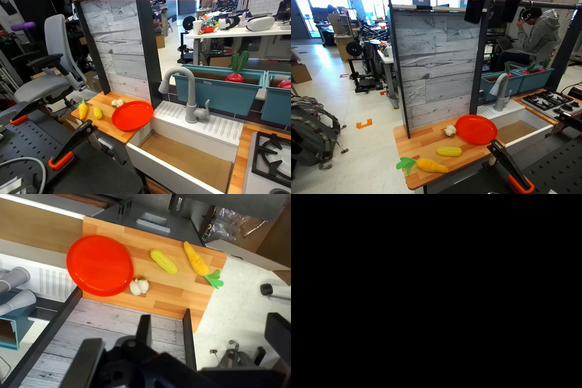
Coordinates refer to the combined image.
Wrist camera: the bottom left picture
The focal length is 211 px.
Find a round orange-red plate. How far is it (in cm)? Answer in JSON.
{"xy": [99, 265], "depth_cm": 60.1}
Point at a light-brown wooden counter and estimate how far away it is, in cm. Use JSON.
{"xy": [173, 289], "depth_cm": 63.9}
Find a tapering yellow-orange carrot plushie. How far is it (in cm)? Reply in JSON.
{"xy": [195, 261], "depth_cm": 56.7}
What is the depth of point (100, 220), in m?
0.541
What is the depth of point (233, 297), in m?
1.251
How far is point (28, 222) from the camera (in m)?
0.633
